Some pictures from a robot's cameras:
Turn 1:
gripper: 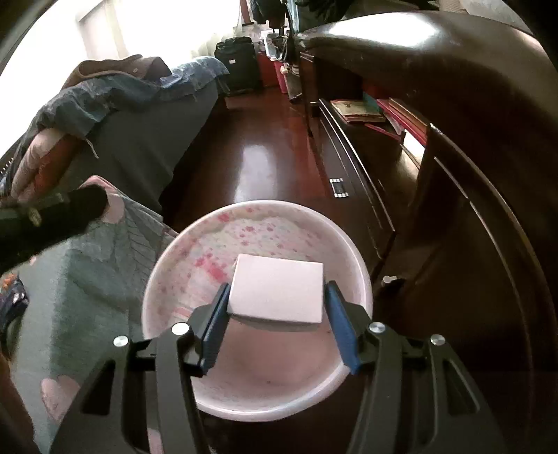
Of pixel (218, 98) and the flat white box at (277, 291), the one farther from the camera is pixel (218, 98).
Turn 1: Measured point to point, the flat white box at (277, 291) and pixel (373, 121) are 558 mm apart.
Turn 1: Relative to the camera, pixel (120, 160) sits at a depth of 526 mm.
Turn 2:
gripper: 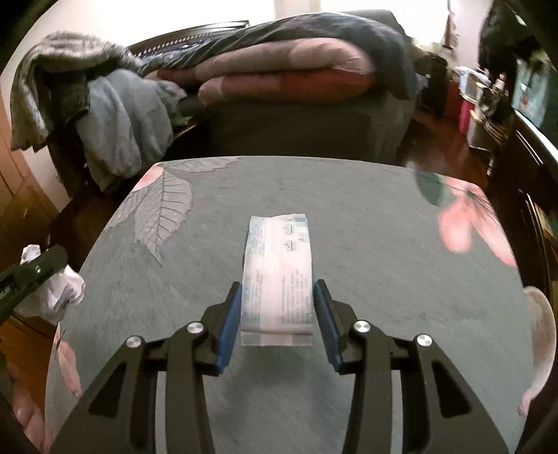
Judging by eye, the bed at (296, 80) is 401 mm from the camera.
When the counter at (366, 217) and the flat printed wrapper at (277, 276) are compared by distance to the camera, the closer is the flat printed wrapper.
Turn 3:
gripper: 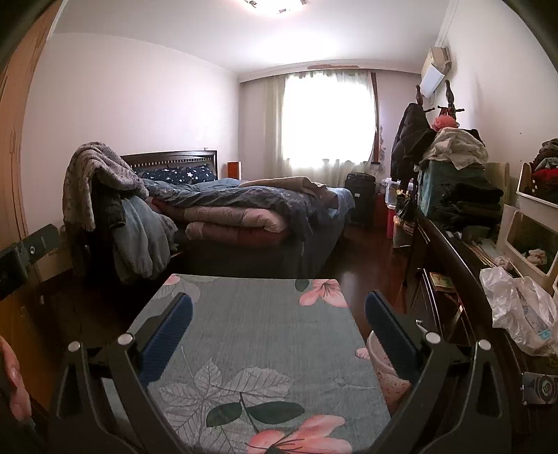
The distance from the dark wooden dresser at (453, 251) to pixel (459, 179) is 519 mm.
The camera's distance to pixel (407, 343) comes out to 66 mm.
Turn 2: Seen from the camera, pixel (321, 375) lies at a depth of 122 mm.
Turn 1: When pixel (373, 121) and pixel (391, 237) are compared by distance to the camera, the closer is pixel (391, 237).
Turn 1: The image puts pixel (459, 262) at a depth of 122 mm.
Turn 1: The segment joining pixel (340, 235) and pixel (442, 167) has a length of 111 mm.
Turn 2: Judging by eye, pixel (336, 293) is 161 mm from the camera.
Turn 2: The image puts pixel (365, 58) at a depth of 297 mm.
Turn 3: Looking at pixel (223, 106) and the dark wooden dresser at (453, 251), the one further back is pixel (223, 106).
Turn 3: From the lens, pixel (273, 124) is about 3303 mm away.
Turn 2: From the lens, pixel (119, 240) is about 226 mm away.
